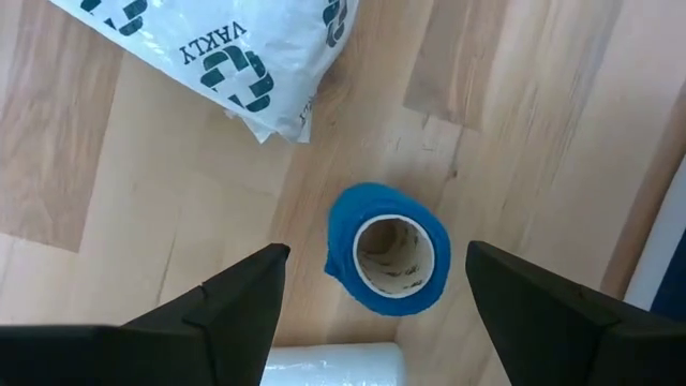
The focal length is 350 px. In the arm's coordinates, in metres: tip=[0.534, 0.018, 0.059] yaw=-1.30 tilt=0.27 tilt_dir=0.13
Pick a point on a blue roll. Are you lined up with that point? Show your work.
Blue roll: pixel (370, 202)
Going straight down, the gripper lands at: (360, 220)
Offset right in the picture ≈ 0.000 m
Offset up in the picture ≈ 0.014 m
Picture right, in the arm's axes = (cos(yaw), sin(yaw)) = (cos(-1.30), sin(-1.30)) = (0.267, -0.964)
Picture up, in the arm's axes = (-sin(yaw), cos(yaw)) = (0.964, 0.267)
Move = offset right × picture right + offset up × picture up = 0.000 × (0.267, -0.964) + 0.014 × (0.964, 0.267) = (0.013, 0.004) m
Target = tip + move = (0.534, 0.018) + (0.013, 0.004) = (0.547, 0.022) m
Length of the move = √(0.013² + 0.004²) = 0.014 m
Lined up (within 0.02 m)? 0.014 < 0.02, so yes
